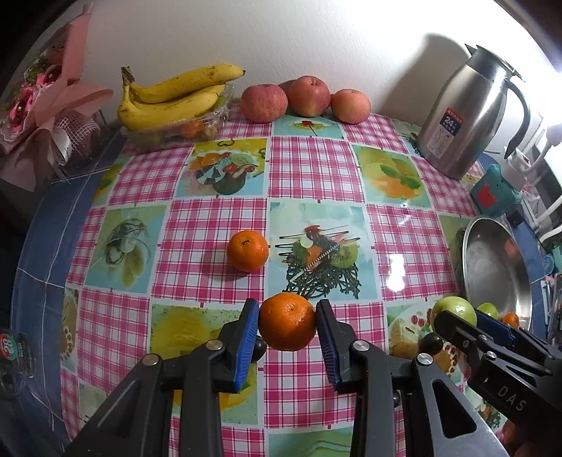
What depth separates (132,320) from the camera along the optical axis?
0.600ft

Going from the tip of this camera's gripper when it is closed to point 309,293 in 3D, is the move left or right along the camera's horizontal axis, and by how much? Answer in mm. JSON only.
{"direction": "right", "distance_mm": 25}

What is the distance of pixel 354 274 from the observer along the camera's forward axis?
0.22m

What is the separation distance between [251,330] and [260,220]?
16.5 cm

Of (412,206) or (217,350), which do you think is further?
(412,206)

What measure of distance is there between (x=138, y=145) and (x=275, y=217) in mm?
275

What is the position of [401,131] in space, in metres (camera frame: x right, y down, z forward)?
(0.240, -0.239, 0.351)

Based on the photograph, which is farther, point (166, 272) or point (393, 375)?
point (166, 272)

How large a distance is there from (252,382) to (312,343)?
0.07 m

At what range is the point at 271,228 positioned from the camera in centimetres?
23.7

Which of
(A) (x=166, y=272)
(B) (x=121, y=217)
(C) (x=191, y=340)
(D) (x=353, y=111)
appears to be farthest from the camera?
(D) (x=353, y=111)

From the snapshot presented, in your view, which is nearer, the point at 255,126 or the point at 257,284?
the point at 257,284

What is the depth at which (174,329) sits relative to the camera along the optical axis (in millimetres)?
184

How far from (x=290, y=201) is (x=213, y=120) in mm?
174

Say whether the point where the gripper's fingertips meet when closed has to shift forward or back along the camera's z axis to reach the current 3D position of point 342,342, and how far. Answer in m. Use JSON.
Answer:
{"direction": "back", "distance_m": 0.054}

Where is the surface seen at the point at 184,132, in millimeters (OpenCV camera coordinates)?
(-157, -180, 276)

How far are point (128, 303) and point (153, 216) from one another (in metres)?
0.11

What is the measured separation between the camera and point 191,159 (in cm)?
27.6

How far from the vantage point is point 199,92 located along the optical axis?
25.6 cm

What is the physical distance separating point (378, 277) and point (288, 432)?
186 millimetres

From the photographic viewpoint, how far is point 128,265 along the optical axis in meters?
0.21

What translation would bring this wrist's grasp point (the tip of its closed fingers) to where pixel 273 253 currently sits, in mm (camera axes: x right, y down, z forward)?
(-11, -28, 95)

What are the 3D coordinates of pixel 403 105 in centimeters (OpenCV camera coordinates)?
(25.7, -30.7, 34.1)

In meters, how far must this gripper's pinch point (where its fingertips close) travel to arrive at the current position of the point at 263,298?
0.08

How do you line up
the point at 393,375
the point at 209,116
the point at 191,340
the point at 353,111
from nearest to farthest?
the point at 393,375 < the point at 191,340 < the point at 209,116 < the point at 353,111

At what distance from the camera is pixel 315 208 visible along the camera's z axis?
251 mm

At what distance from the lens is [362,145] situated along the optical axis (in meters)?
0.31
